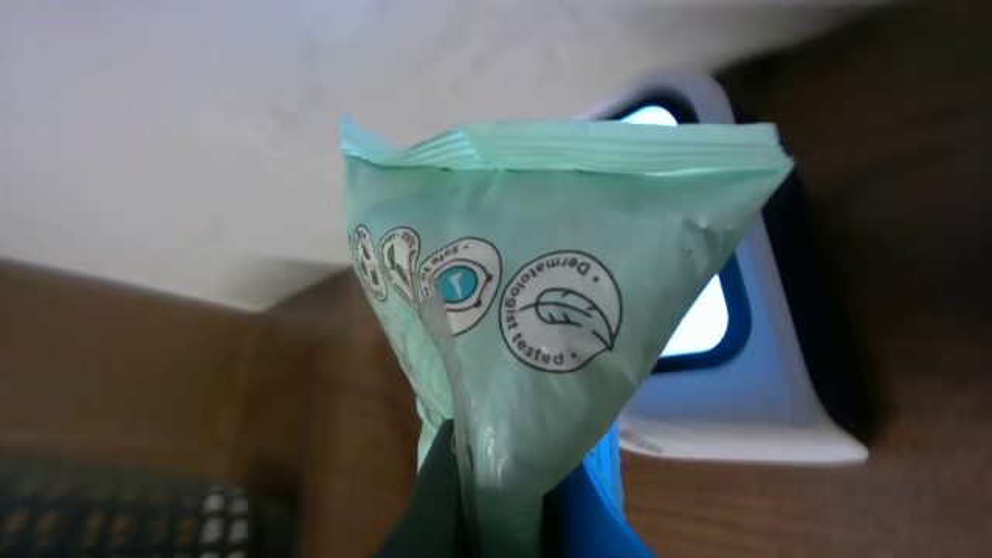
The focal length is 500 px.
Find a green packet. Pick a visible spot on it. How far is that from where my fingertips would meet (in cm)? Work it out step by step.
Where the fingertips would meet: pixel (490, 461), depth ≈ 9.5 cm
Green packet: pixel (546, 233), depth ≈ 7.7 cm
Forward = object depth - fingertip depth = 7.7 - 9.5 = -1.8 cm
Right of the fingertips ≈ 0.9 cm
Down from the fingertips ≈ -4.1 cm
Distance = √(forward² + right² + down²) = √((-1.8)² + 0.9² + (-4.1)²) = 4.6 cm
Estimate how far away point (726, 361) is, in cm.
13.0
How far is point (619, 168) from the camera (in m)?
0.082
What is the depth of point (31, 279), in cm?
63.7
